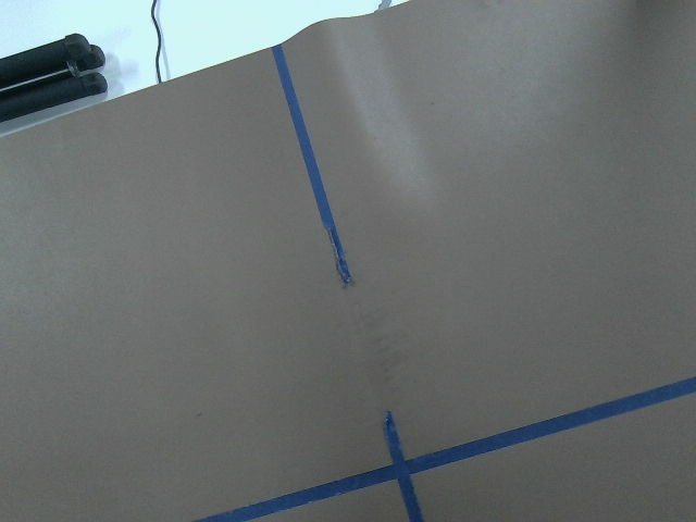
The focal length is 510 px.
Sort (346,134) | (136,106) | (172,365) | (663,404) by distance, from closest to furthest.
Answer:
(663,404) → (172,365) → (346,134) → (136,106)

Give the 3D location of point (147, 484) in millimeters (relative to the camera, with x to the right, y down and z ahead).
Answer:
(-159, 174, 399)

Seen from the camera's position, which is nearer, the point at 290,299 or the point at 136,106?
the point at 290,299

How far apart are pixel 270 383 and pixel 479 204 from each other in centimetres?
22.6

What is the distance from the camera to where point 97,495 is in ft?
1.318

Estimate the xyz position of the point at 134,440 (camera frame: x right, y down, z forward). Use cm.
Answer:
(-17.4, 14.3, 41.0)

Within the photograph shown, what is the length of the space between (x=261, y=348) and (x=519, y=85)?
32.1cm

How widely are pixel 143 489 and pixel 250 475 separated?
0.088 metres

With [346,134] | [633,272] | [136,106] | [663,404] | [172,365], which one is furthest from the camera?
[136,106]

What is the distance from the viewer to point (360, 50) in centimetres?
48.4

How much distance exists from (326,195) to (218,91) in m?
0.160

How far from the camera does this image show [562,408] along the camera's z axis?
1.217ft

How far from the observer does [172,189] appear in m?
0.471

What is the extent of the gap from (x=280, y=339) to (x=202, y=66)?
389 millimetres

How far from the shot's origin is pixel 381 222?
1.417 feet

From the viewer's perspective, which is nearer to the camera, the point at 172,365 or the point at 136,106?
the point at 172,365

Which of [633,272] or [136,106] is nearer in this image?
[633,272]

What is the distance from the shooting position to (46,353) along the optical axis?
1.451 feet

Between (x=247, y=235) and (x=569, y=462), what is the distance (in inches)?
12.22

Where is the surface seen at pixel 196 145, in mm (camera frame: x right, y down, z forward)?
(-145, -113, 481)

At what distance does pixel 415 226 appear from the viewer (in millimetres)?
426

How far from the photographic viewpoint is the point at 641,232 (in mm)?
398

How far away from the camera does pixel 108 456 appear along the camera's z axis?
409mm
